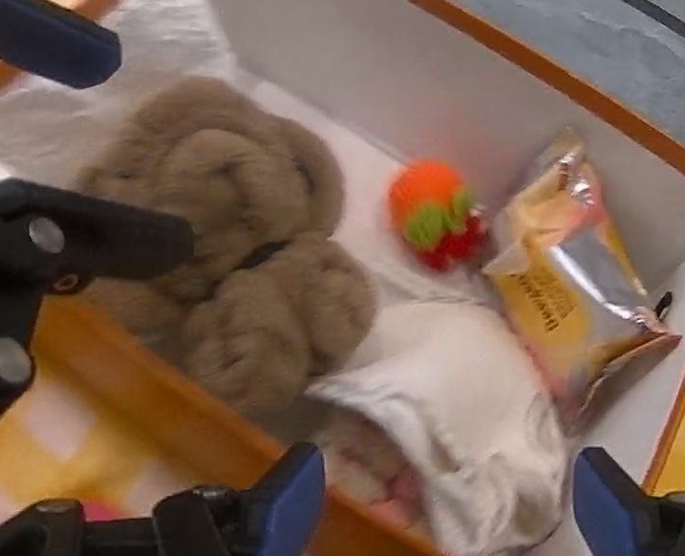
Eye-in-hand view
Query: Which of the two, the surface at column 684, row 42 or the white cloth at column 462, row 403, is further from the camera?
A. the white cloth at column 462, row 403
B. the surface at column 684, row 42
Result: B.
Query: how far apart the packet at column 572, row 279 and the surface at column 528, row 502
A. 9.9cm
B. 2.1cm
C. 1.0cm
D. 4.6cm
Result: A.
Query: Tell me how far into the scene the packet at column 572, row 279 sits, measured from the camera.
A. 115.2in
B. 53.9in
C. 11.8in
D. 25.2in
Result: C.
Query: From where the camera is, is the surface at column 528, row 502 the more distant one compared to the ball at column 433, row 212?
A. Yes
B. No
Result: B.
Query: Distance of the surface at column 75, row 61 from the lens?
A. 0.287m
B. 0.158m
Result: B.
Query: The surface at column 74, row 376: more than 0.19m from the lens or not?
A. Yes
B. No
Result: A.
